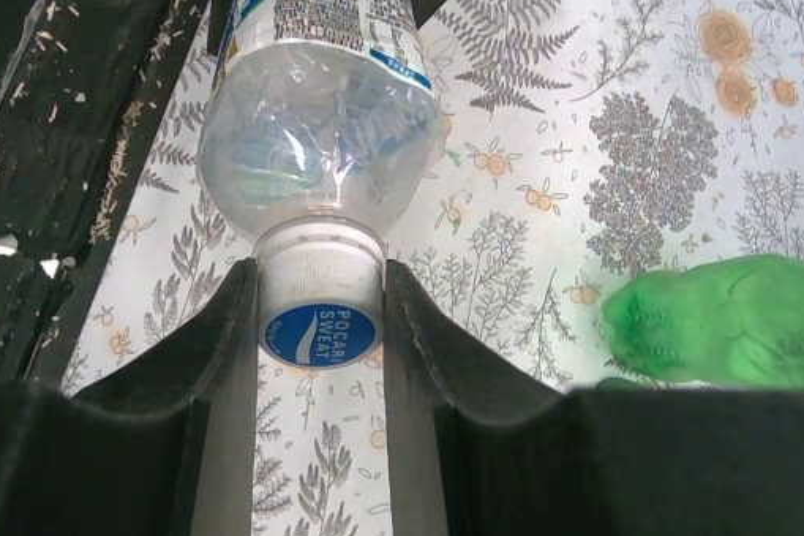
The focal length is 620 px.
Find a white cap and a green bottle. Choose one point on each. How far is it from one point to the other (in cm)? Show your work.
White cap: at (321, 261), depth ≈ 13.8 cm
Green bottle: at (741, 323), depth ≈ 26.1 cm
Gap in the image plane ≈ 18.1 cm
Depth gap = 26.1 - 13.8 = 12.3 cm
Total distance = sqrt(gap in the image plane^2 + depth gap^2) = sqrt(18.1^2 + 12.3^2) = 21.9 cm
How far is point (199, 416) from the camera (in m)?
0.065
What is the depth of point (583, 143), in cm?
39.1
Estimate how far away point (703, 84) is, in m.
0.414
